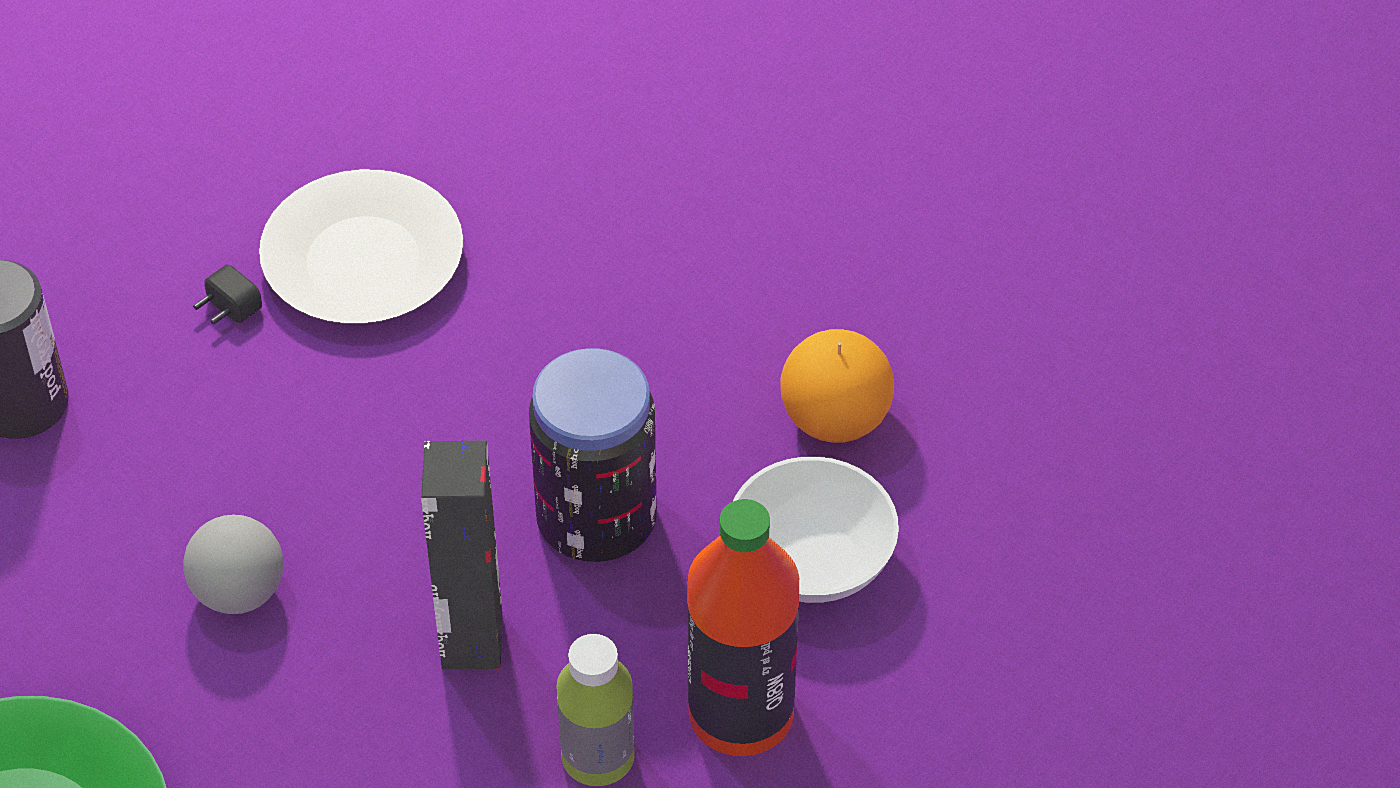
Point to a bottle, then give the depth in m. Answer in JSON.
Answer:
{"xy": [742, 635], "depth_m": 1.874}

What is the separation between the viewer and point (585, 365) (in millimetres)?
2005

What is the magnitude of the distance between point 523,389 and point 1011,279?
36.5 centimetres

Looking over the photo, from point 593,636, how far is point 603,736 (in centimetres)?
6.9

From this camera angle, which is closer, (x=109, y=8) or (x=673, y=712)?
(x=673, y=712)

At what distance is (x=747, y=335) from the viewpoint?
7.218ft

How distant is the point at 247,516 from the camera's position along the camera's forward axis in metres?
2.10

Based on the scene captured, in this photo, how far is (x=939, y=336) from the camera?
2.20m

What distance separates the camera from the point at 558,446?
198.6 cm

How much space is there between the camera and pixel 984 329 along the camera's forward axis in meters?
2.20

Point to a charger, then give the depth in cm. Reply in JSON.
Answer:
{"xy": [231, 295], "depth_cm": 218.9}

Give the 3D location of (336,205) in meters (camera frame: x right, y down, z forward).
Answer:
(-0.267, -0.139, 2.263)

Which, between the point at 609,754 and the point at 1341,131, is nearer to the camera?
the point at 609,754

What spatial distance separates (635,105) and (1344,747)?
735 millimetres

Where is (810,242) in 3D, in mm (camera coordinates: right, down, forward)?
(81, -111, 2254)

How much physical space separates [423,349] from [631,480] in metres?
0.25

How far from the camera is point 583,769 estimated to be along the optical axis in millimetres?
1957

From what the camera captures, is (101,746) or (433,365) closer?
(101,746)

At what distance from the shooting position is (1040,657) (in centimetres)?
203.1
